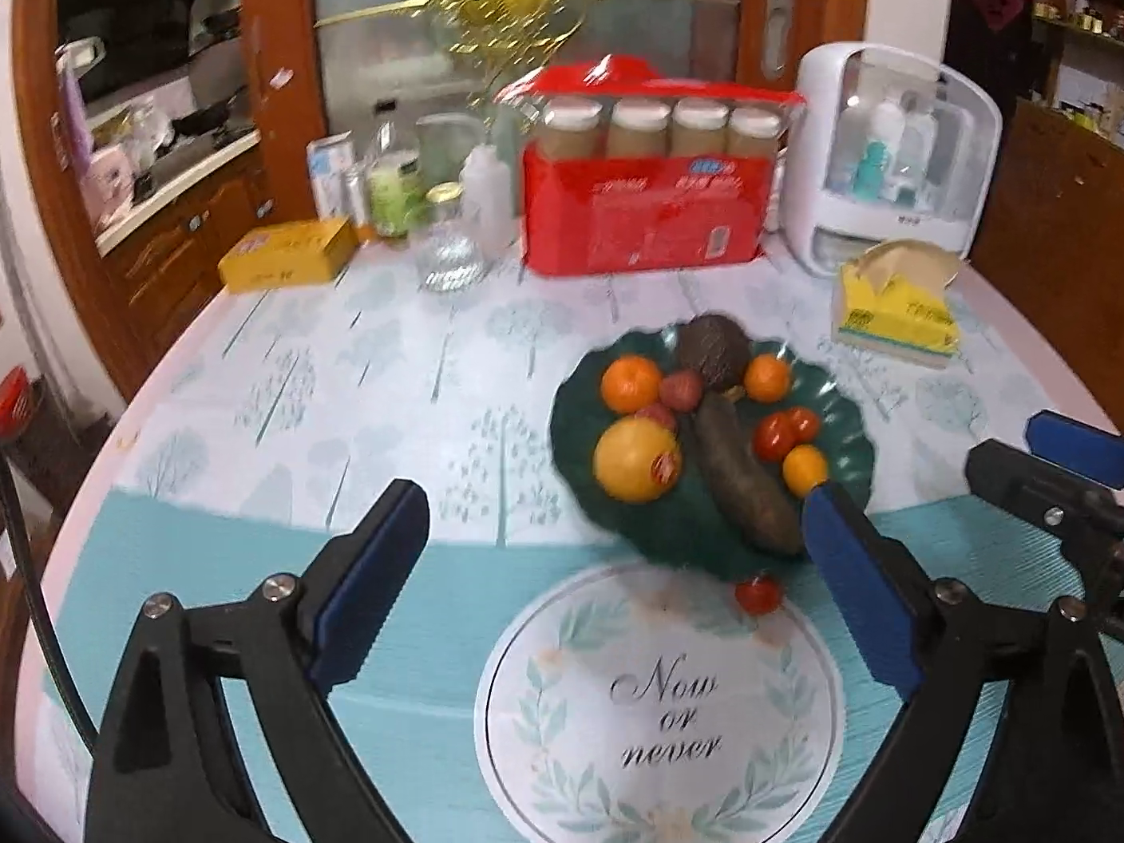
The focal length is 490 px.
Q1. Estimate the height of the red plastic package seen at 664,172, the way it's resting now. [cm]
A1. 22.1 cm

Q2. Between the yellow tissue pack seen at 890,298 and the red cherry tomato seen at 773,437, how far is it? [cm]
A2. 22.8 cm

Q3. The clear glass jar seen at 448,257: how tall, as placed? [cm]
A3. 7.8 cm

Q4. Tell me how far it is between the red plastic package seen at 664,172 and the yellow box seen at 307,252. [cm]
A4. 43.2 cm

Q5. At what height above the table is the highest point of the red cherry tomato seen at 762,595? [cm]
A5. 2.3 cm

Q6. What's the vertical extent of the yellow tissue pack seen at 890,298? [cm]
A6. 10.0 cm

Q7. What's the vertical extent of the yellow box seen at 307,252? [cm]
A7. 5.0 cm

